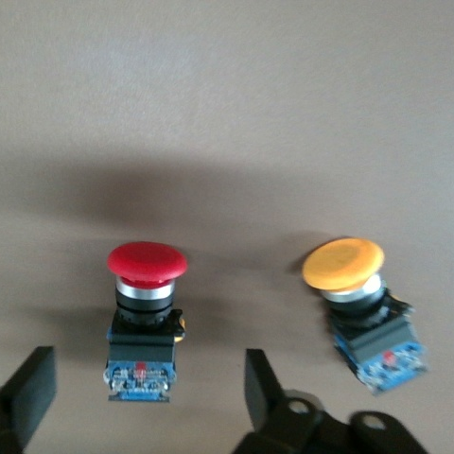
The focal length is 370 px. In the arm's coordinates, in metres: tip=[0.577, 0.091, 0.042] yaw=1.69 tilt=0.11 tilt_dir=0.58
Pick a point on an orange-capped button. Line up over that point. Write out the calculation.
Orange-capped button: at (349, 284)
Going straight down, the gripper lands at: (153, 347)
Gap right in the picture ≈ 0.096 m
Gap up in the picture ≈ 0.028 m
Picture right, in the arm's axes = (cos(yaw), sin(yaw)) = (cos(1.69), sin(1.69)) = (-0.119, 0.993)
Picture up, in the arm's axes = (-sin(yaw), cos(yaw)) = (-0.993, -0.119)
Move = gap right × picture right + gap up × picture up = 0.096 × (-0.119, 0.993) + 0.028 × (-0.993, -0.119) = (-0.039, 0.092) m
Goal = tip + move = (0.577, 0.091) + (-0.039, 0.092) = (0.538, 0.183) m
Distance to move = √((-0.039)² + 0.092²) = 0.100 m
Lined up before the move (within 0.02 m)? 0.100 ≥ 0.02, so no
